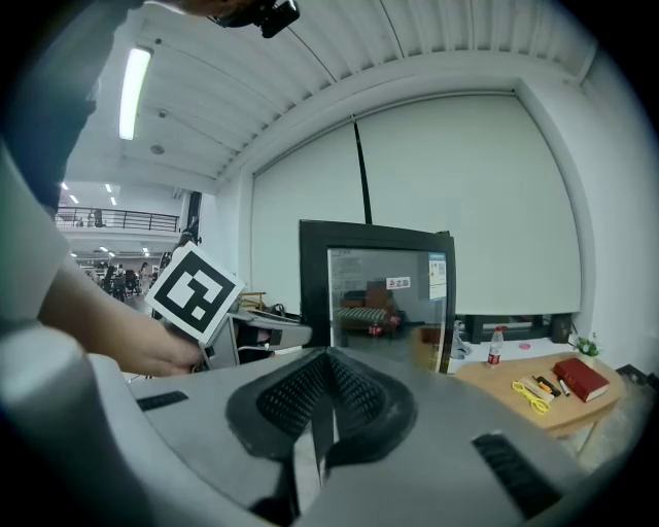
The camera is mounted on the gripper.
If I'm looking through this camera, how far away is the point at x=396, y=183, in millimetres? Number only. -> 1100
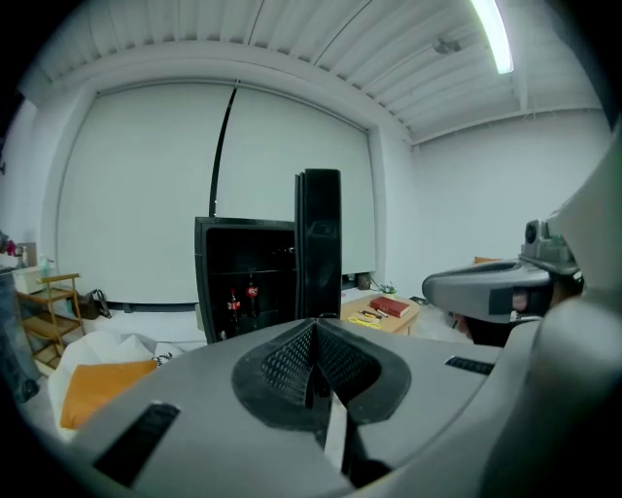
If I'm looking through this camera, how far away is the door @ x=319, y=242, in millimetres? Number only. -> 133
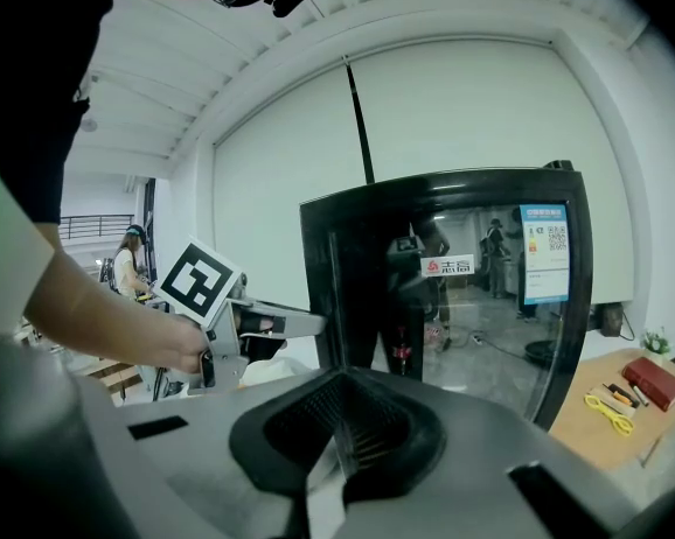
If I'm looking through this camera, how far away is the point at x=333, y=293, in millimetres? Number only. -> 249
